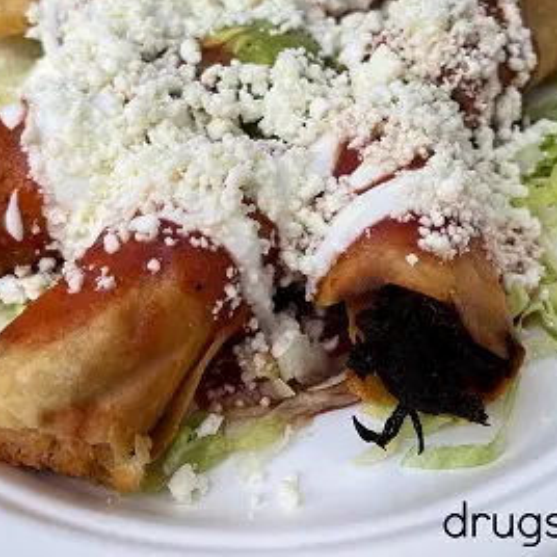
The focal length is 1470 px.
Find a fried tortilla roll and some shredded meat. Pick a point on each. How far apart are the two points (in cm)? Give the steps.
Fried tortilla roll: at (100, 362), depth ≈ 33.9 cm
Shredded meat: at (422, 362), depth ≈ 34.0 cm
Difference across the image ≈ 7.5 cm
Depth difference = 34.0 - 33.9 = 0.1 cm
Straight-line distance = √(difference across the image² + depth difference²) = √(7.5² + 0.1²) = 7.5 cm
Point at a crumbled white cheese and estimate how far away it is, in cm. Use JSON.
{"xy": [298, 107], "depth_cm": 40.2}
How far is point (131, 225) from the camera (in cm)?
35.9
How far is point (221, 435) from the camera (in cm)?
35.1
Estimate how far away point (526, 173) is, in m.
0.421
